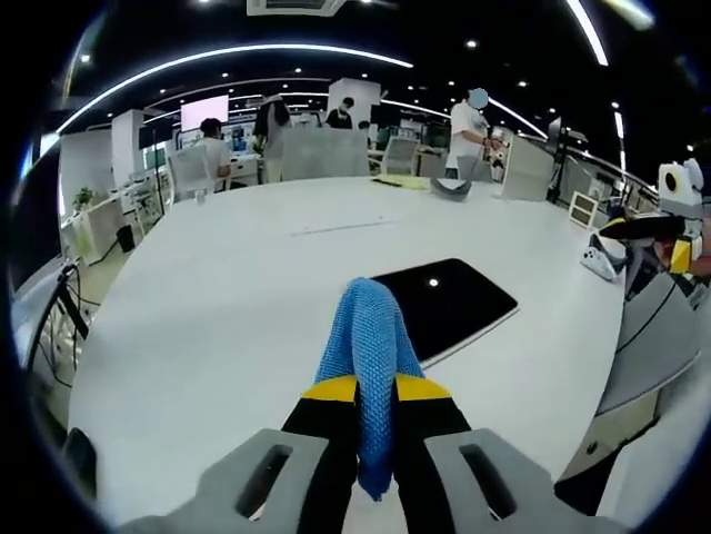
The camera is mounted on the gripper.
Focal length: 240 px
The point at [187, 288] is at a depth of 30.0 cm.
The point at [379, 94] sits 502.1 cm from the camera.
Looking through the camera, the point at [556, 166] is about 142.4 cm away.
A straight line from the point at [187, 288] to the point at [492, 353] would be 46.0 cm long.
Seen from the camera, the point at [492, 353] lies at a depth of 24.6 cm.
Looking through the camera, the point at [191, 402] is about 15.6 cm away.
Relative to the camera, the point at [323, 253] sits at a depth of 42.2 cm.
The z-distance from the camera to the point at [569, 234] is 74.4 cm.
